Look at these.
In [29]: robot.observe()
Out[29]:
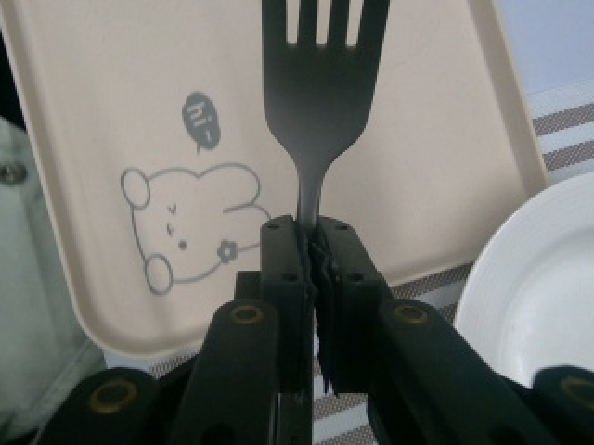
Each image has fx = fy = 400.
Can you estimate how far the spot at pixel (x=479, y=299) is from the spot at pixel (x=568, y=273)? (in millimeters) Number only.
79
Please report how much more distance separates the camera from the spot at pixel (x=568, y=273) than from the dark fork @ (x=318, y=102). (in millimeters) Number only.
151
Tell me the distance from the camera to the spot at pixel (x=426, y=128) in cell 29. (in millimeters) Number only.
244
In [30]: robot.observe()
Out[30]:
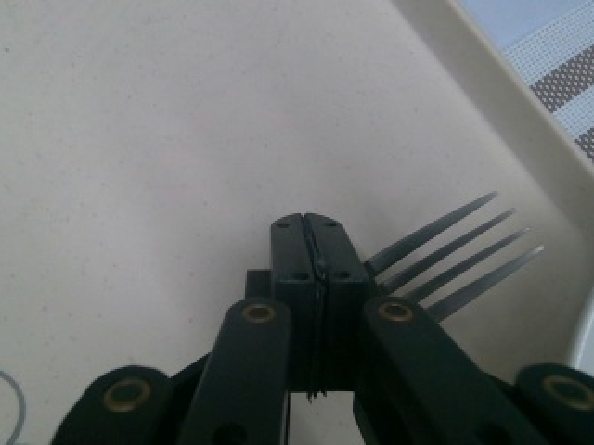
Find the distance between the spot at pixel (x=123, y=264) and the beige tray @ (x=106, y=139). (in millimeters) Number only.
38
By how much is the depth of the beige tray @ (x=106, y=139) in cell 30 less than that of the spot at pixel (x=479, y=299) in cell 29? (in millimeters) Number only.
94
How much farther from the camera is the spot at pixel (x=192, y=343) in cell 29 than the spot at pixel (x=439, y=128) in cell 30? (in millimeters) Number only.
75
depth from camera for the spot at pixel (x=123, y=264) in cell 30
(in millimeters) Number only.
109
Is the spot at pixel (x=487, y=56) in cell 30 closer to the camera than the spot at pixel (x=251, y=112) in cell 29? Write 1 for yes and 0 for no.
1
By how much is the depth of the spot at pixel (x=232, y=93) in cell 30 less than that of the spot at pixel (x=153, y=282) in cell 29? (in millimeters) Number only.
82
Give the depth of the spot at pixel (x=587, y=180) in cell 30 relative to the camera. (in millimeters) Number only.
122
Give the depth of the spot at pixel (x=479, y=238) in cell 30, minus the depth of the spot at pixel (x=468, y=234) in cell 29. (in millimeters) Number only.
-120
